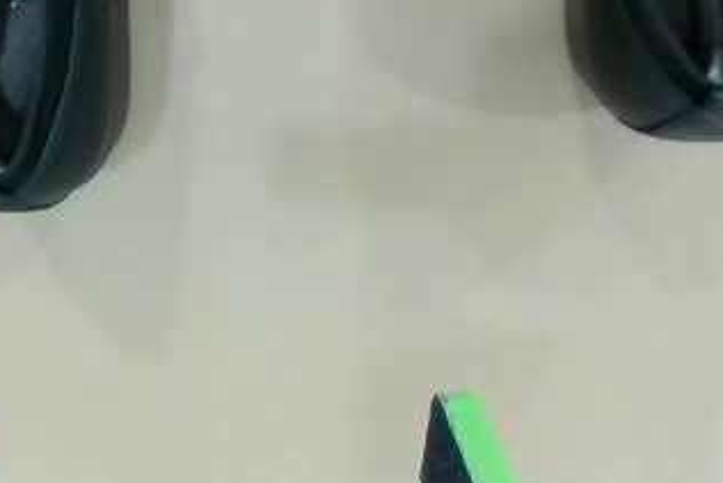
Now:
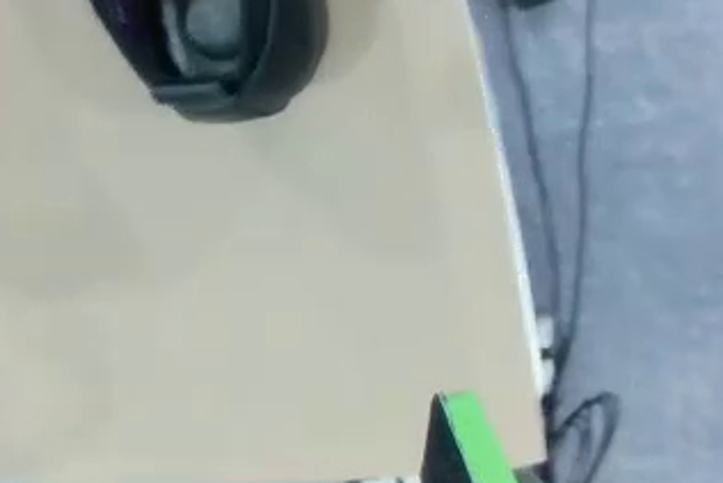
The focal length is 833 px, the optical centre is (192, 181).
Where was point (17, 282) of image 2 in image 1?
[228, 292]
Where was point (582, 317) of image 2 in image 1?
hidden
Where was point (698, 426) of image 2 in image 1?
hidden
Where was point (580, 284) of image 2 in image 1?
hidden
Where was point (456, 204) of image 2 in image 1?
out of view
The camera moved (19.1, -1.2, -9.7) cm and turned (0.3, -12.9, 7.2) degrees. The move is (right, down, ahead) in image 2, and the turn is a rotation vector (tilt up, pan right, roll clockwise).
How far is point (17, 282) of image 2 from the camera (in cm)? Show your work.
In image 1: (228, 292)
Lens distortion: small
With the camera's turn undone = (228, 292) rotated by (-0.3, 12.9, -7.2) degrees = (435, 283)
Parallax in x = 435 − 17 = 418 px
Pixels from centre = 435 − 192 = 243 px
Depth = (focal length × move right − pixels from centre × move ahead) / parallax = (833 × 19.1 − 243 × (-9.7)) / 418 = (15910.3 − (-2357.1)) / 418 = 18267.4 / 418 = 43.7 cm
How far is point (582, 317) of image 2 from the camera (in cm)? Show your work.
In image 1: hidden, so can't triangulate
Depth ≈ 121.3 cm
